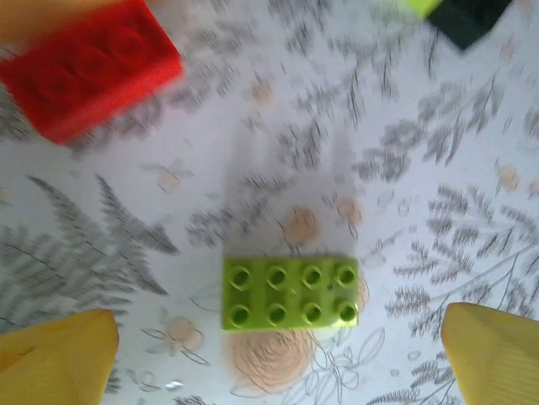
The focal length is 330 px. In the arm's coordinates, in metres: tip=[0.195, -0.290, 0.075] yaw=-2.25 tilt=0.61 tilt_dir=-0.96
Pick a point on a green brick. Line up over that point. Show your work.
Green brick: at (290, 293)
Going straight down, the gripper lands at: (255, 297)
Error right in the image ≈ 0.016 m
Error up in the image ≈ 0.001 m
Image right, in the arm's axes = (cos(yaw), sin(yaw)) = (cos(-2.25), sin(-2.25)) = (-0.628, -0.778)
Image up, in the arm's axes = (-sin(yaw), cos(yaw)) = (0.778, -0.628)
Move = error right × image right + error up × image up = 0.016 × (-0.628, -0.778) + 0.001 × (0.778, -0.628) = (-0.009, -0.013) m
New position = tip + move = (0.195, -0.290) + (-0.009, -0.013) = (0.186, -0.303) m
Distance to move = √((-0.009)² + (-0.013)²) = 0.016 m
Lined up before moving (within 0.02 m)? 0.016 < 0.02, so yes
